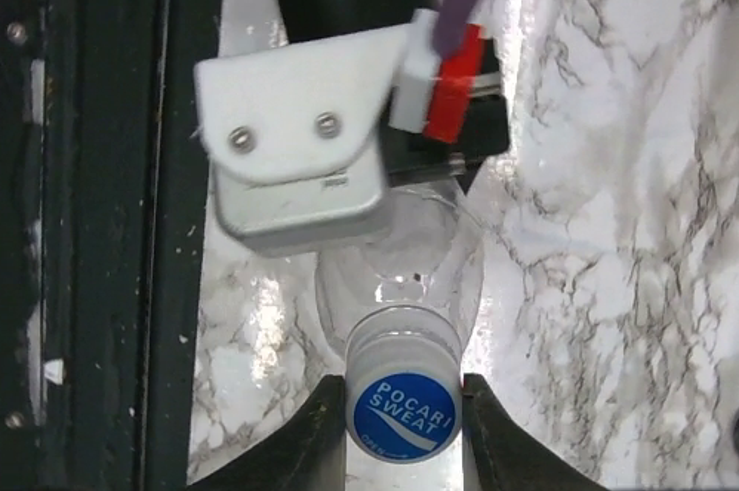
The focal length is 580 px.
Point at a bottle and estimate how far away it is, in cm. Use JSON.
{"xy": [396, 293], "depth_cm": 16.1}
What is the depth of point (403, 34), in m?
0.133
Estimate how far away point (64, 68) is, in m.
0.340
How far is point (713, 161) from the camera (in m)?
0.356
